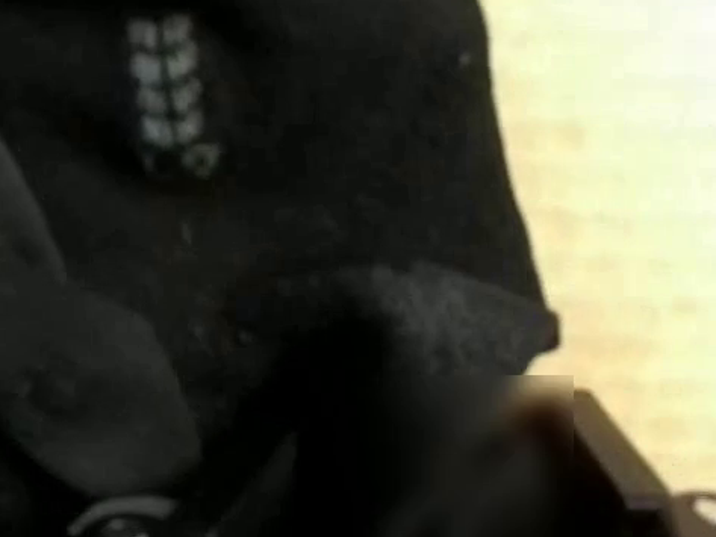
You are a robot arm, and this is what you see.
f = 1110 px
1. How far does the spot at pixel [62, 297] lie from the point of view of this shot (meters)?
Estimated at 0.146 meters.
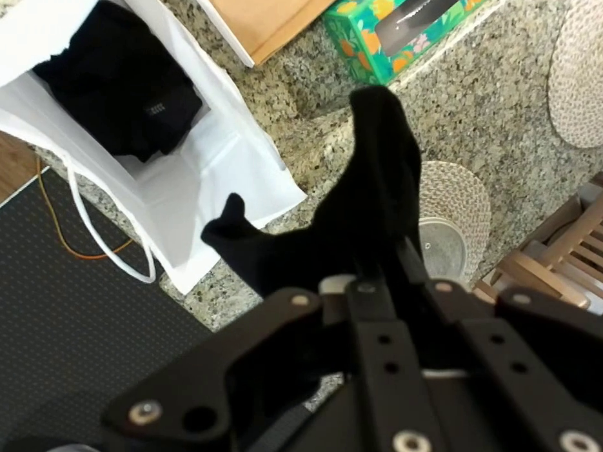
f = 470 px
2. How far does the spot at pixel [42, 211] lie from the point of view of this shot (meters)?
Estimated at 1.469 meters.
